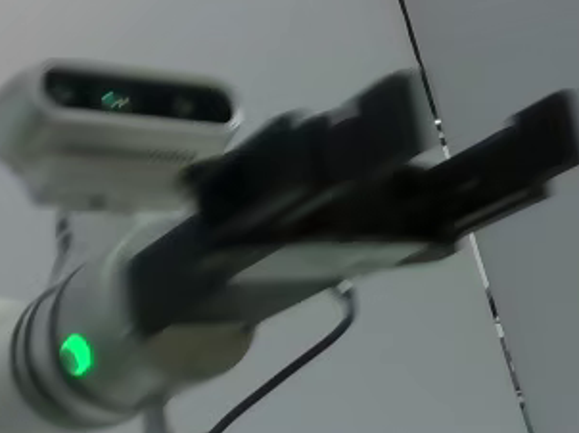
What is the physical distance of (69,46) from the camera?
2.962 feet

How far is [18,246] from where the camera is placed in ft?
2.82

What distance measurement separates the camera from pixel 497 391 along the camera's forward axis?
0.94 meters

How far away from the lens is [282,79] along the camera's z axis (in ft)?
3.10

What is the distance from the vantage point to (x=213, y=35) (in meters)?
0.94

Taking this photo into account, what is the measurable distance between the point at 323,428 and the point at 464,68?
1.006 ft

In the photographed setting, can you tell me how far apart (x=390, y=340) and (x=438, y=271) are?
0.237 feet

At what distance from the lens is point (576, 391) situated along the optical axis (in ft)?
2.87

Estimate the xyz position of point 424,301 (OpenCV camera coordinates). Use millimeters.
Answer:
(110, 69, 937)

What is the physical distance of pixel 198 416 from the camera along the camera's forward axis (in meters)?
0.87

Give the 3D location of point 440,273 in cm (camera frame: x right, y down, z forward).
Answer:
(12.3, 4.6, 94.6)

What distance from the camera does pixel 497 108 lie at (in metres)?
0.90

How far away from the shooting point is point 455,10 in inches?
36.30

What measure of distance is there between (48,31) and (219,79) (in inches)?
5.25

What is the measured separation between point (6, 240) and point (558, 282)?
41.0 centimetres

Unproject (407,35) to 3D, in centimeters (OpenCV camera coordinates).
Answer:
(10.0, -15.3, 98.5)

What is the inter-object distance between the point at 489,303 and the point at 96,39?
0.38m
